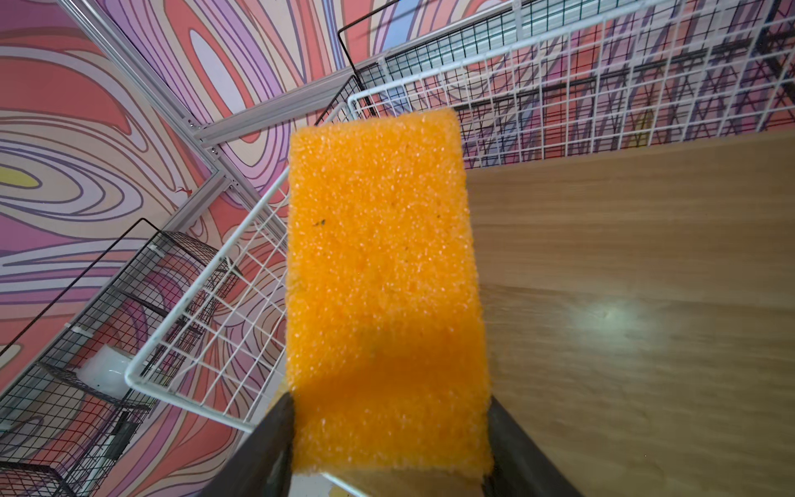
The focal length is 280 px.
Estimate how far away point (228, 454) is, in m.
0.663
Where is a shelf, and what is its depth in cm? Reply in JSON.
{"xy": [644, 280], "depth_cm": 11.4}
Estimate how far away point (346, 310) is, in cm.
9.4
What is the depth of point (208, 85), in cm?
51.2
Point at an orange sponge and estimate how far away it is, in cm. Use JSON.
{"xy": [377, 241], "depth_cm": 9.8}
